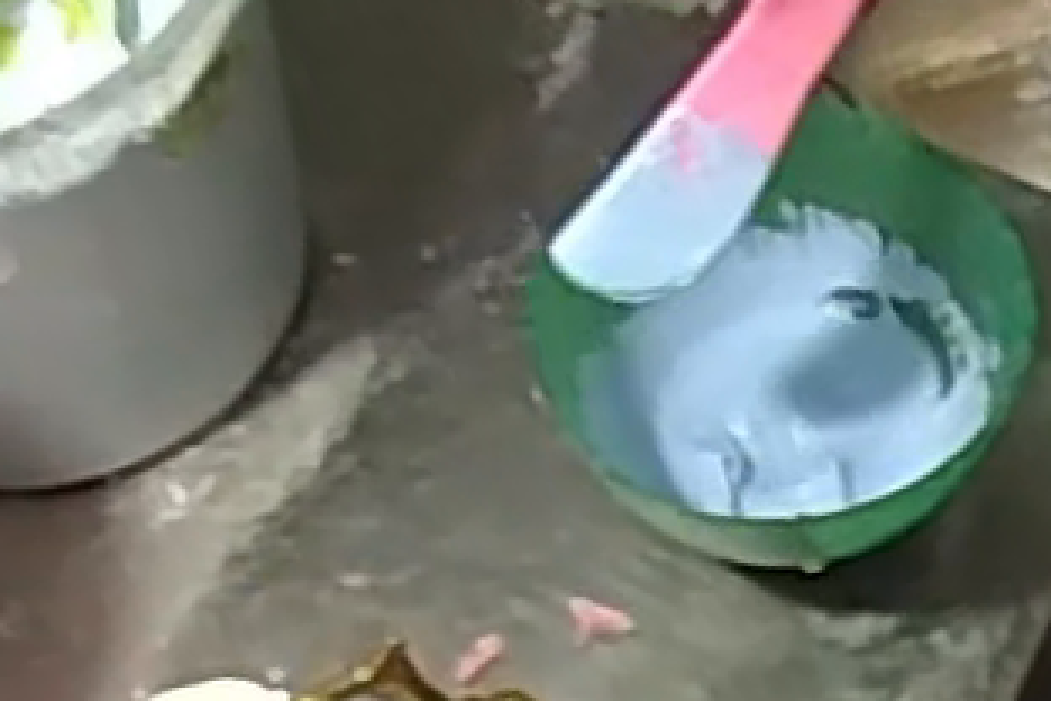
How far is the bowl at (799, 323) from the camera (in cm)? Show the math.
Endpoints: (589, 467), (1015, 224)
Physical size ~ 12.6 cm
Size in pixels = sqrt((1015 - 589)**2 + (467 - 224)**2) = 490 px
Focal length ~ 2160 px
Distance from the camera = focal length * physical size / size in pixels = 2160 * 12.6 / 490 = 55.5 cm
